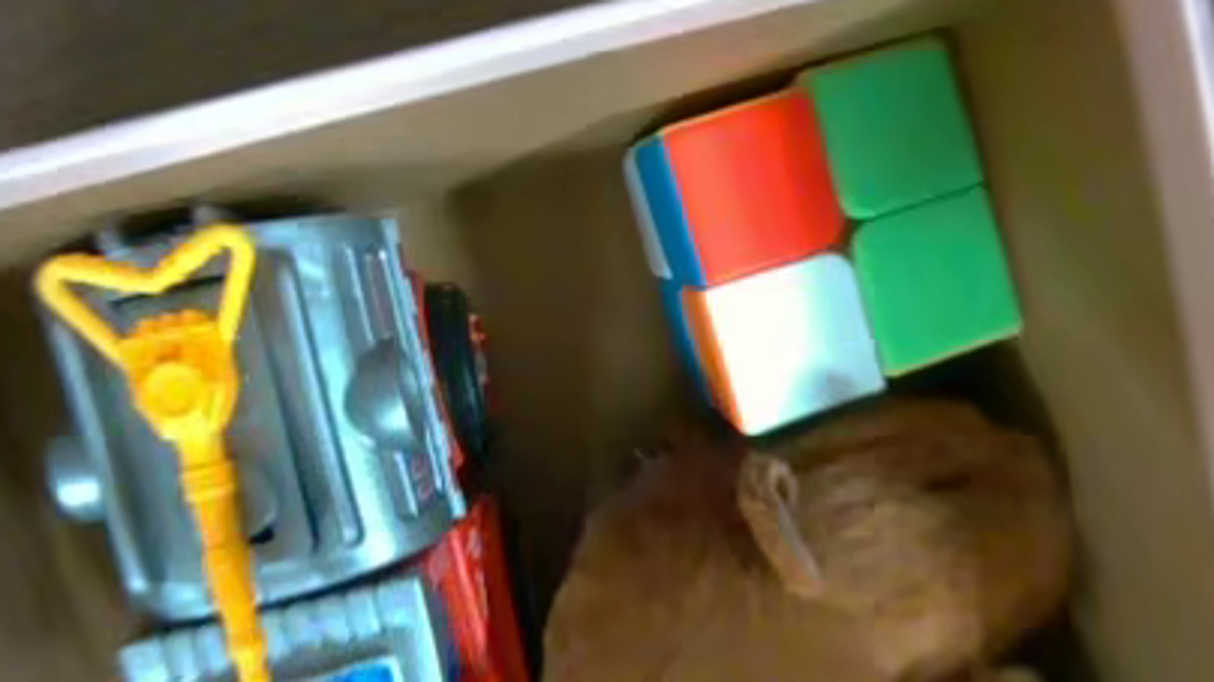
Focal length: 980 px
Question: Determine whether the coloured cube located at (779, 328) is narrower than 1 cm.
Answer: no

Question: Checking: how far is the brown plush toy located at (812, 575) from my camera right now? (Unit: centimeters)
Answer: Approximately 14.4 cm.

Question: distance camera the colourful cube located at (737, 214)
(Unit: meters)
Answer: Maybe 0.149 m.

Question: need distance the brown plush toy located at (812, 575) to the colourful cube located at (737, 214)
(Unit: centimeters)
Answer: 5.5 cm or so.

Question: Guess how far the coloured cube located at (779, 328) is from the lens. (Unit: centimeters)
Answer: About 15.2 cm from the camera.

